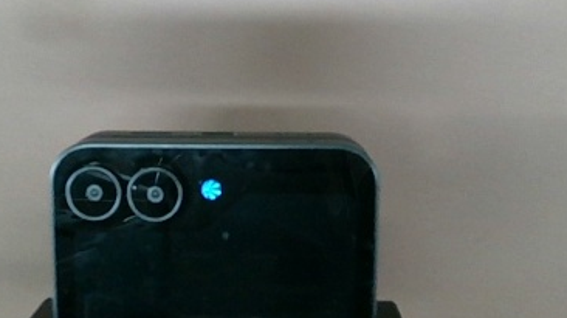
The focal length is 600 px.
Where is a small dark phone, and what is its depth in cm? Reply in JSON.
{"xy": [216, 252], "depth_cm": 12.9}
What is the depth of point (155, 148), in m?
0.13
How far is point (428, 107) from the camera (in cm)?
22.6
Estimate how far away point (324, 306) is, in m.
0.13
